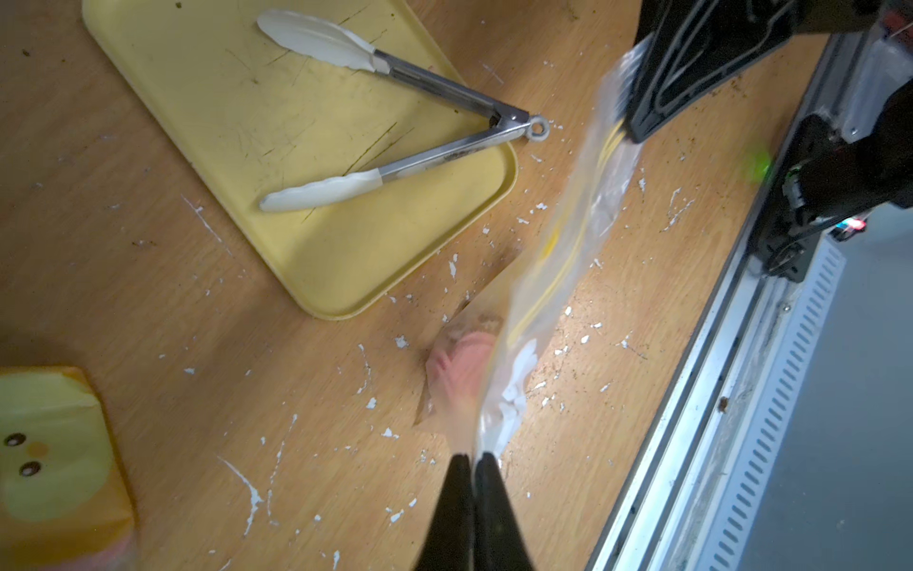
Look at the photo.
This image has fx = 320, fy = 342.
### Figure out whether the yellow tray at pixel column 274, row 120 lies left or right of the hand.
Left.

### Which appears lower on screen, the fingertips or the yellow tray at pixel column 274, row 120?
The fingertips.

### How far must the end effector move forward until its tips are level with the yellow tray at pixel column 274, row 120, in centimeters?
23.4 cm.

